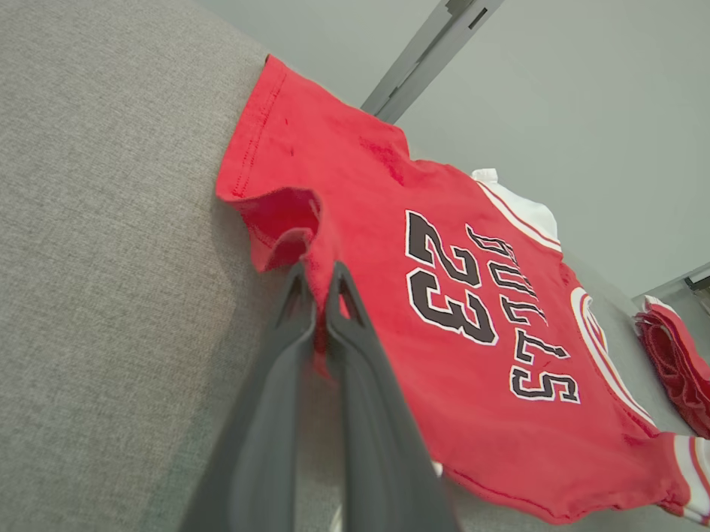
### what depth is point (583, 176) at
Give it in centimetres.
84.8 cm

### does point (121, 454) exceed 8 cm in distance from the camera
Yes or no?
Yes

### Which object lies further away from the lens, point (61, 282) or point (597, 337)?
Point (597, 337)

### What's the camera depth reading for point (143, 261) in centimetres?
15.2 cm

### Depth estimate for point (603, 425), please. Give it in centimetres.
29.3 cm

